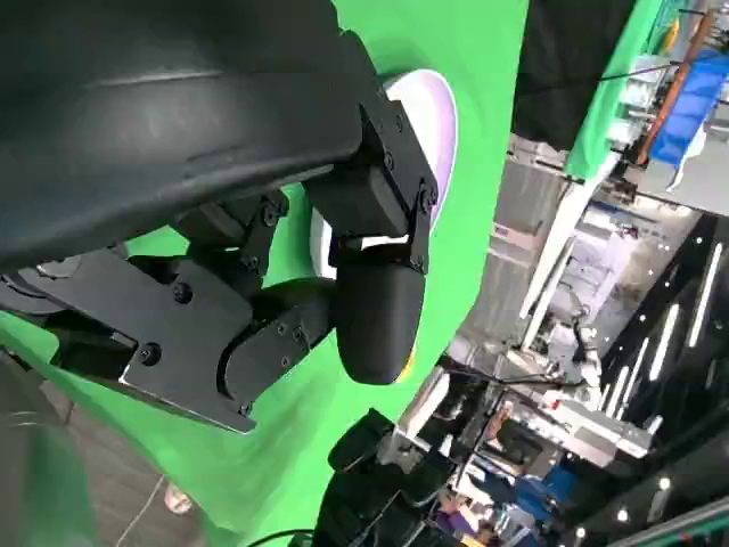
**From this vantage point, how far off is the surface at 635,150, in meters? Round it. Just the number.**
1.18

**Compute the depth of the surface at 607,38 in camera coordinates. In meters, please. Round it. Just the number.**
0.88

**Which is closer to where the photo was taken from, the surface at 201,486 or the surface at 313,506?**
surface at 201,486

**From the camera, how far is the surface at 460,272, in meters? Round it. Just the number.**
0.73

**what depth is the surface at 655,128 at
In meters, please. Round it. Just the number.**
1.02

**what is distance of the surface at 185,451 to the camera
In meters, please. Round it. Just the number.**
0.29

